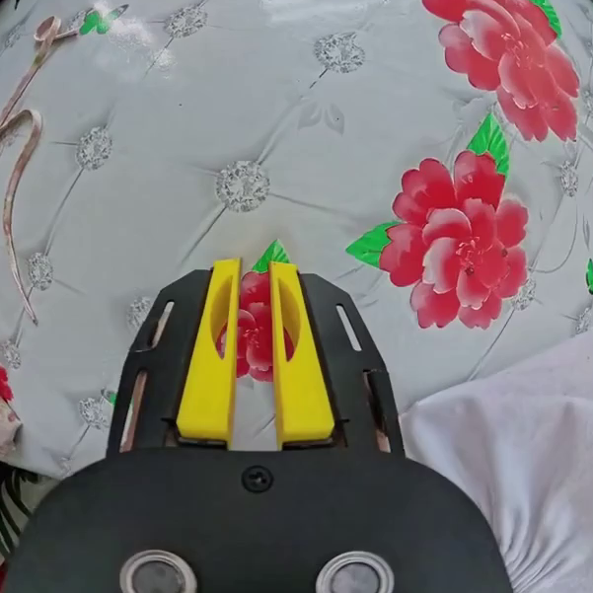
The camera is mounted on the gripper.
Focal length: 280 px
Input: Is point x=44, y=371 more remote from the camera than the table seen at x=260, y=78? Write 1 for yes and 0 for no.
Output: 1
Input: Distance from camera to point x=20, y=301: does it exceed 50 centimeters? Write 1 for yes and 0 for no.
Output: 0
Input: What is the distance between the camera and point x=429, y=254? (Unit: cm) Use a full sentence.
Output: The range from the camera to point x=429, y=254 is 25.1 centimeters.
